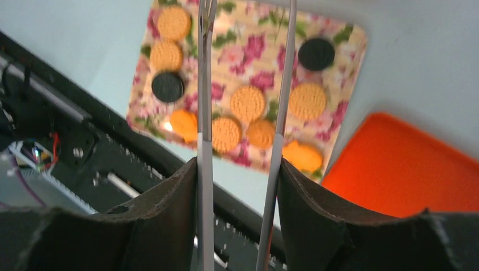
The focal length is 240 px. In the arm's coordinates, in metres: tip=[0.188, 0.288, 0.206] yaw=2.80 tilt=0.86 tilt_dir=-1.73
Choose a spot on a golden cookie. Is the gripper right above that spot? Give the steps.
Golden cookie: at (307, 106)
Where the gripper would land: (266, 141)
Offset right in the picture ≈ 0.053 m
Offset up in the picture ≈ 0.045 m
Picture right, in the arm's axes = (cos(yaw), sin(yaw)) = (cos(2.80), sin(2.80)) = (-0.942, 0.335)
Picture up, in the arm's axes = (-sin(yaw), cos(yaw)) = (-0.335, -0.942)
Move = offset right × picture right + offset up × picture up = 0.053 × (-0.942, 0.335) + 0.045 × (-0.335, -0.942) = (-0.065, -0.025) m
Goal = tip + move = (0.188, 0.288) + (-0.065, -0.025) = (0.123, 0.263) m
Distance to move = √((-0.065)² + (-0.025)²) = 0.070 m
Lined up (within 0.02 m)? 0.070 ≥ 0.02, so no
